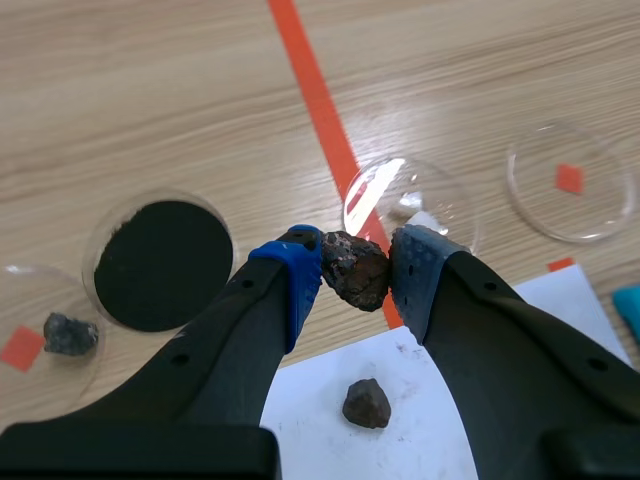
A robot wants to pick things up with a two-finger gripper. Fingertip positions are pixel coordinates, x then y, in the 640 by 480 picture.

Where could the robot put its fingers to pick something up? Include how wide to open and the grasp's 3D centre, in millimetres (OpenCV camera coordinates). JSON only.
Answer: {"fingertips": [[350, 444], [381, 361]], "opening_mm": 49, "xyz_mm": [24, 88, 224]}

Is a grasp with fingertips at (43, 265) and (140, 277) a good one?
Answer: No

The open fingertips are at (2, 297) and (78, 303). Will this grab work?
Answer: No

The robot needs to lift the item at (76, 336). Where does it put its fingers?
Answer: [[38, 331], [114, 342]]

